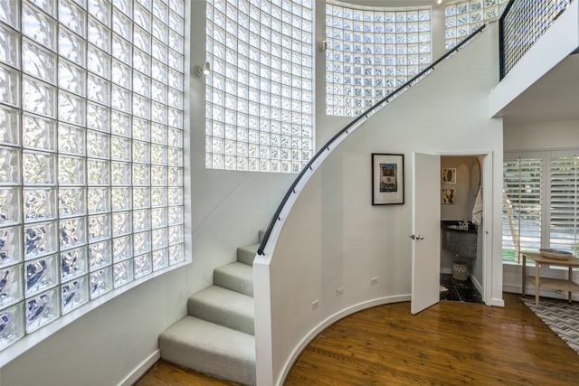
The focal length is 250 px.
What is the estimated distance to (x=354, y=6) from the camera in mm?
3990

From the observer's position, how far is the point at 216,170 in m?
2.74

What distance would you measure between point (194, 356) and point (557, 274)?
15.4ft

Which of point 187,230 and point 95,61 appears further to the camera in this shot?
point 187,230

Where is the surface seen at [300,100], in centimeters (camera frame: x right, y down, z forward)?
(17, -140, 376)

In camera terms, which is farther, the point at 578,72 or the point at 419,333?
the point at 419,333

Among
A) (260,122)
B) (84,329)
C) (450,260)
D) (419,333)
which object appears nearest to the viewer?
(84,329)

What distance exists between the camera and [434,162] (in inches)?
126

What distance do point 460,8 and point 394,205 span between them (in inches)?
134

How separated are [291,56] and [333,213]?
2426 millimetres

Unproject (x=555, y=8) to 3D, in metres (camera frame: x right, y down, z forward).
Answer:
(2.26, -1.57, 2.11)

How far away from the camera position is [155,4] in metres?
2.17

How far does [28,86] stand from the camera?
1.34 metres

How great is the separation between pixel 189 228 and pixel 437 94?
3470 millimetres

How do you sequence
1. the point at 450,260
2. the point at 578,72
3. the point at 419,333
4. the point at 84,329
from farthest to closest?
the point at 450,260
the point at 419,333
the point at 578,72
the point at 84,329

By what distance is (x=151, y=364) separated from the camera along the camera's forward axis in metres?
2.09

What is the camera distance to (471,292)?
365 centimetres

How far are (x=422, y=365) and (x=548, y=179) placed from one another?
128 inches

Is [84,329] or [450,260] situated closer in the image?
[84,329]

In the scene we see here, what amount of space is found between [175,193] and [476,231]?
4.16 metres

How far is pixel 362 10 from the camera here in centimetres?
402

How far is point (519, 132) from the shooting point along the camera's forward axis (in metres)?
3.58

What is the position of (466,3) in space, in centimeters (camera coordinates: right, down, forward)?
(277, -297, 389)
